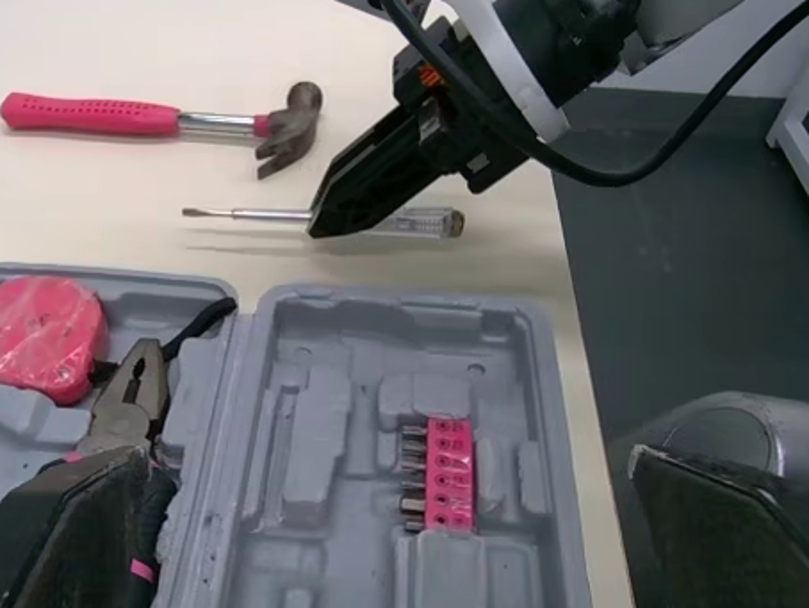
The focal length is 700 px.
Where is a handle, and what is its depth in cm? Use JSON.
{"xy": [22, 109], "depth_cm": 38.6}
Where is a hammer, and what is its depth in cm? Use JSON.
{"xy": [287, 131], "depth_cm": 37.4}
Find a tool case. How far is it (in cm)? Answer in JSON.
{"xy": [296, 573], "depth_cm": 22.6}
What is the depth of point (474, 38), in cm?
24.6
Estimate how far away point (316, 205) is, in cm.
31.7
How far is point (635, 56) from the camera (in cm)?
25.0
